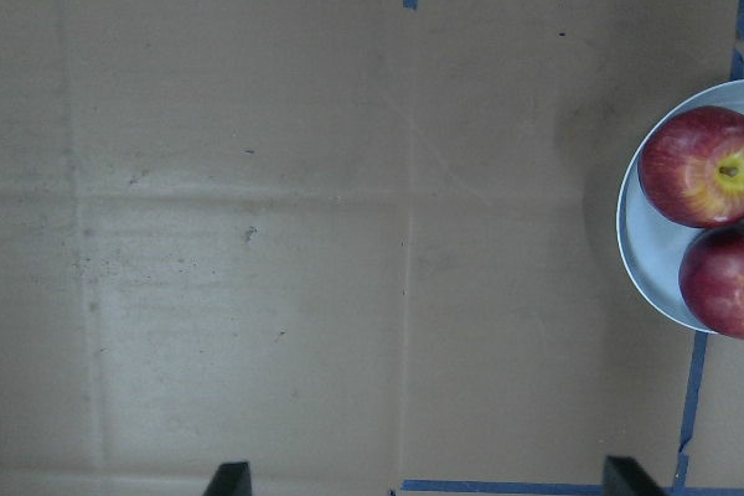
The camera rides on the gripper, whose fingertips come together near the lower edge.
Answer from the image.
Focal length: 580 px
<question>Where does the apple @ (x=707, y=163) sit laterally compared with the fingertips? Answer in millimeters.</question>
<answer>188 mm to the right</answer>
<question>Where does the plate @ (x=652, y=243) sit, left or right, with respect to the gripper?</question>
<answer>right</answer>
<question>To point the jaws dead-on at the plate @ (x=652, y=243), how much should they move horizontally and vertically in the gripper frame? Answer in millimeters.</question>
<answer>188 mm to the right, 47 mm up</answer>
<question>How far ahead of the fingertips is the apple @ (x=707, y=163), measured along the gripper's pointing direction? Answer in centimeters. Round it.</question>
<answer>approx. 21 cm</answer>
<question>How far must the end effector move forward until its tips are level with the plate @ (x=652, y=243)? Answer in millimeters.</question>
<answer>approx. 276 mm</answer>
